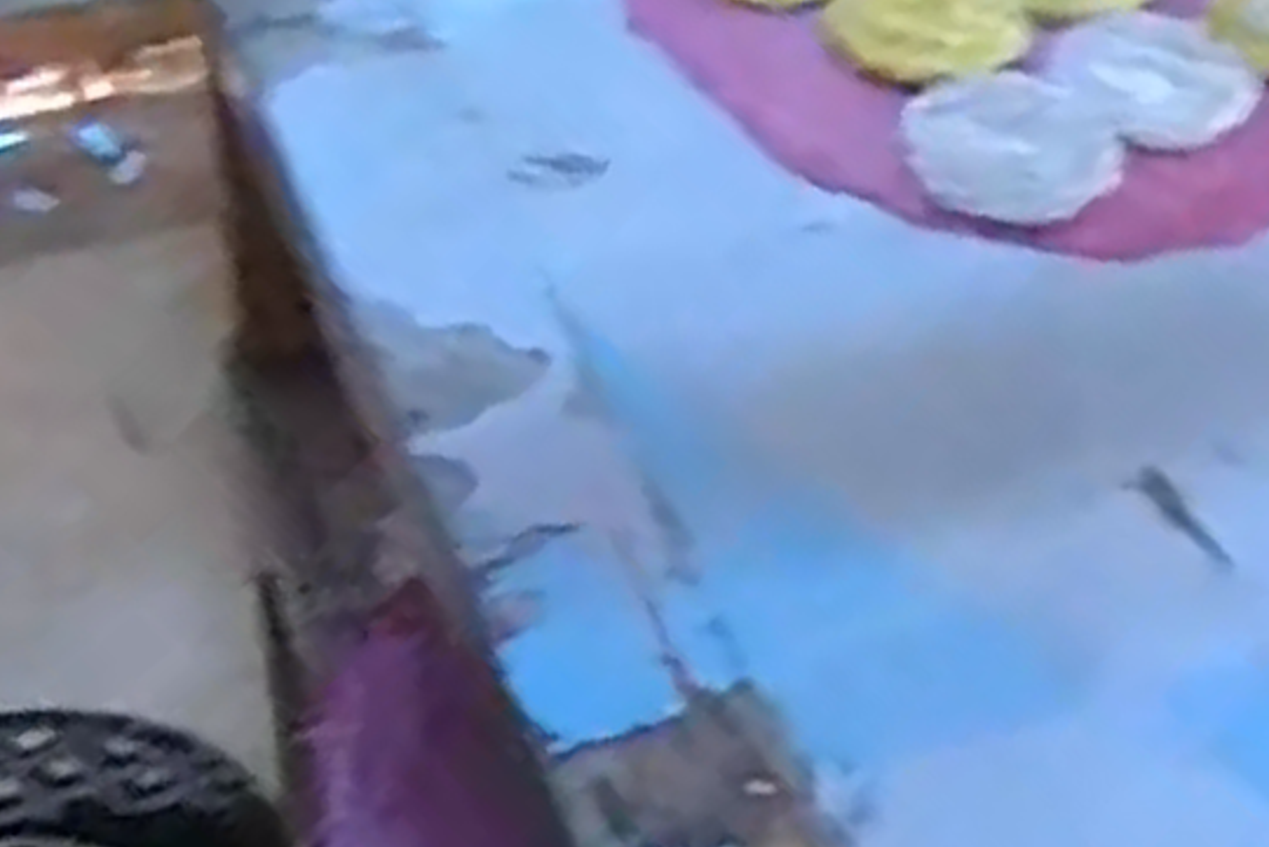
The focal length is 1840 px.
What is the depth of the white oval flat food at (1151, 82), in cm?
76.3
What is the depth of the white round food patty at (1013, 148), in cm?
73.2
